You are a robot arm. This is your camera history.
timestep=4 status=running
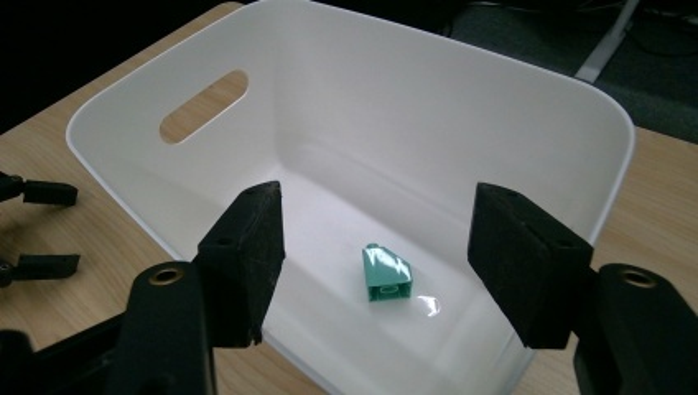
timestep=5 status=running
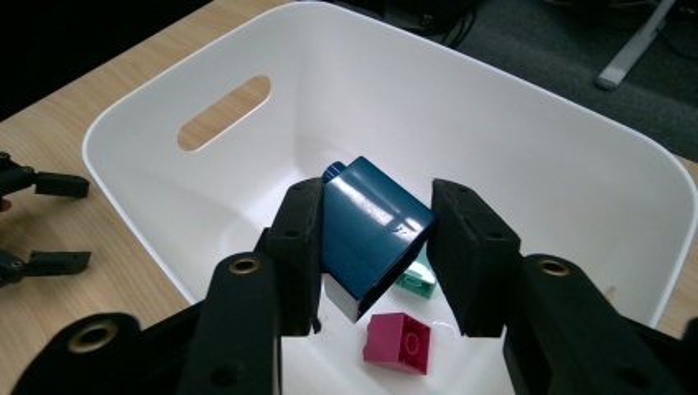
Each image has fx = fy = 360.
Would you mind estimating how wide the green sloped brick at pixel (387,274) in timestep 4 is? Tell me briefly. Something like 3.1 centimeters.
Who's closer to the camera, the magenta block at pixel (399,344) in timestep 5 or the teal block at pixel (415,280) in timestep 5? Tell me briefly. That's the magenta block.
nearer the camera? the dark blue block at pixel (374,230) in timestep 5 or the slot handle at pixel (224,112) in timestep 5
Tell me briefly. It's the dark blue block.
